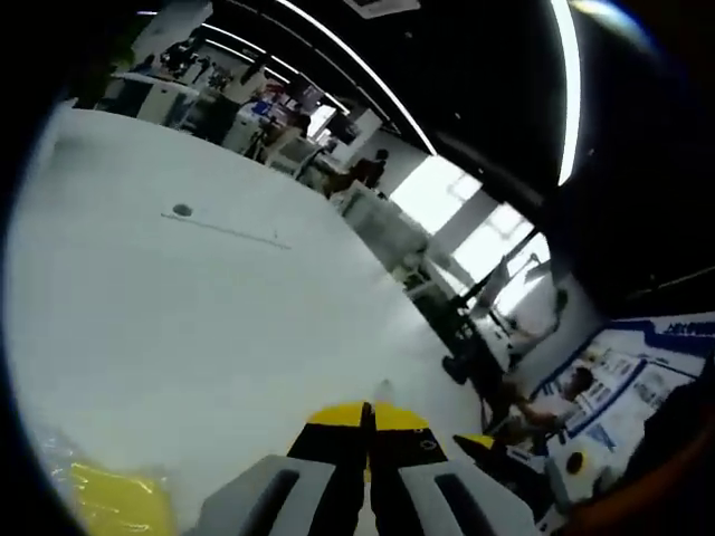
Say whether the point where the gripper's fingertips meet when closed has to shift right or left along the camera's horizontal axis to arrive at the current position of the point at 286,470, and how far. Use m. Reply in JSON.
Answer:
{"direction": "left", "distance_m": 0.021}

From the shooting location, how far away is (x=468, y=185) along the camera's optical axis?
4497 millimetres

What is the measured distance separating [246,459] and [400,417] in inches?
6.32

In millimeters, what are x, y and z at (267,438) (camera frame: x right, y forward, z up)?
(-96, 176, -137)

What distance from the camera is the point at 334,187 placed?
2.861m

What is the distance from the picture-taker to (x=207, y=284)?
25.2 cm

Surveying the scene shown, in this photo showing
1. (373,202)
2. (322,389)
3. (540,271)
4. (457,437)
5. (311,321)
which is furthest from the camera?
(540,271)

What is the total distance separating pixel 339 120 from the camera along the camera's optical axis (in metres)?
2.701

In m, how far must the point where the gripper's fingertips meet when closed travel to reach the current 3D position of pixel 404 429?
0.049

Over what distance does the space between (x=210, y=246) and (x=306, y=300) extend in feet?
0.609

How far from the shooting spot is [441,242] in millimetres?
4755

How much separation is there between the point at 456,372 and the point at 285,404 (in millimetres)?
492

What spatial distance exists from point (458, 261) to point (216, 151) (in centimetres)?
454.5

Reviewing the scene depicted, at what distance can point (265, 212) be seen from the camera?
0.515m

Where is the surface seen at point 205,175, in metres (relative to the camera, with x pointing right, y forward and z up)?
(-0.401, 0.420, 0.283)

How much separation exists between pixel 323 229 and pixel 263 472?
28.71 inches

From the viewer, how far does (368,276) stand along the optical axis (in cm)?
68.8

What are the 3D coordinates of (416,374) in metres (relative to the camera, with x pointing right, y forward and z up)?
(0.095, 0.459, -0.170)

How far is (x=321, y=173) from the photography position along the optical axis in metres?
3.027

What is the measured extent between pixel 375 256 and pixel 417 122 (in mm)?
4464

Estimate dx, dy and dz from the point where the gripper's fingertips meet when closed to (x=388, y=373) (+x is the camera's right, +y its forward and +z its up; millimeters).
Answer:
(34, 271, -92)

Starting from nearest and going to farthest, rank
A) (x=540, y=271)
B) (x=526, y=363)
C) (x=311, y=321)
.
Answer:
(x=311, y=321)
(x=540, y=271)
(x=526, y=363)

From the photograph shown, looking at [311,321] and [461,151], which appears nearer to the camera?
[311,321]

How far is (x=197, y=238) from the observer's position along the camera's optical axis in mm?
286

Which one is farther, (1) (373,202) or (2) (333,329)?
(1) (373,202)

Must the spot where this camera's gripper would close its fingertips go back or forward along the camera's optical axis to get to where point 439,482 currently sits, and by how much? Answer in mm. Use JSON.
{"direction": "back", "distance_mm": 76}

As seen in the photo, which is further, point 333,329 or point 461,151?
point 461,151
